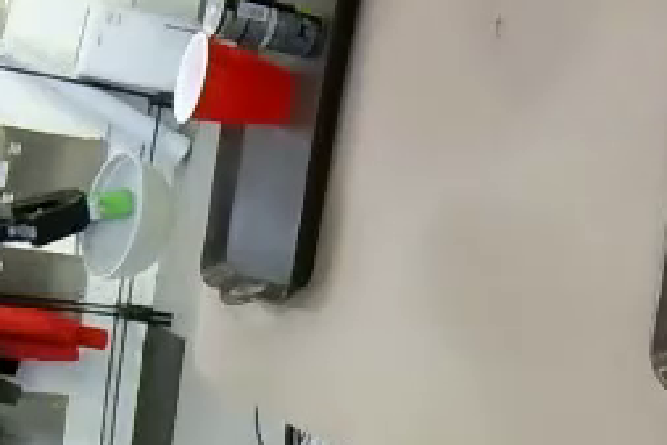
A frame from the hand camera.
**Question:** Which side edge of the frame is the red cup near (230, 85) closest to: left or right?
**Answer:** left

**Question:** Taking x to grow rightward, would the offset dx = x_centre - x_object for the red cup be negative or positive?
**Answer:** positive

